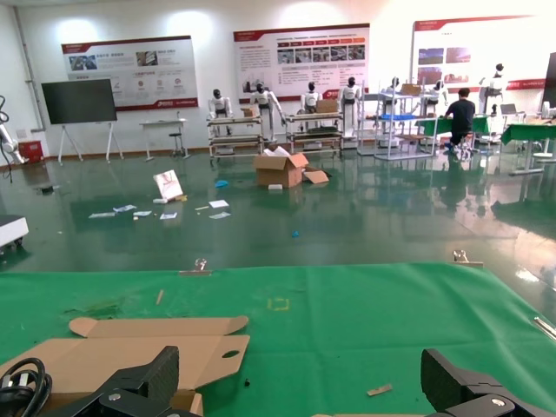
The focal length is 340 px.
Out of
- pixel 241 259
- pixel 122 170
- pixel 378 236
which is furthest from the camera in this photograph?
pixel 122 170

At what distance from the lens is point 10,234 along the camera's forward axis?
8.673 feet

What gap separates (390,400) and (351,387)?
50 millimetres

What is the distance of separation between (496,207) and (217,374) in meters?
3.886

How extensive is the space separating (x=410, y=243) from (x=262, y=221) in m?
1.352

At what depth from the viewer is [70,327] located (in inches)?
22.64

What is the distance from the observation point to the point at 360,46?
6.553 metres

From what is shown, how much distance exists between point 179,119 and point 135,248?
4664 mm

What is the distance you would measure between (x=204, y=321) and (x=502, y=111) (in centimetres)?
627.2

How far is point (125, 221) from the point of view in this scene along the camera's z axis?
339.8 centimetres

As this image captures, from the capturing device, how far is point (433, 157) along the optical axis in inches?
239.22

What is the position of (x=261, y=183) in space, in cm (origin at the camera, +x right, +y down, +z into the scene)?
(-22.8, -34.2, 434.2)

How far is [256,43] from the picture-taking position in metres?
6.590

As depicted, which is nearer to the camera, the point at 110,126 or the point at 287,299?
the point at 287,299

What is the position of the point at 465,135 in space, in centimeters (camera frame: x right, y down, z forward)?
(303.3, -122.3, 553.0)

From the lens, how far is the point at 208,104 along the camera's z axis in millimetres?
6814

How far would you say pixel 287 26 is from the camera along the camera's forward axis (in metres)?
6.497

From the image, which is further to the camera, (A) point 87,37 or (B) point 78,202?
(A) point 87,37

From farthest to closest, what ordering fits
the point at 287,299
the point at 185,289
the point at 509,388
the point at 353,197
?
1. the point at 353,197
2. the point at 185,289
3. the point at 287,299
4. the point at 509,388

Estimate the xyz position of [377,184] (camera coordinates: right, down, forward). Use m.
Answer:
(1.276, -0.341, 4.455)

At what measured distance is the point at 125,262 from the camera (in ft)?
8.335

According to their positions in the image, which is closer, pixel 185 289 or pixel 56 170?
pixel 185 289

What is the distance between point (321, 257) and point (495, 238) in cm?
150.2
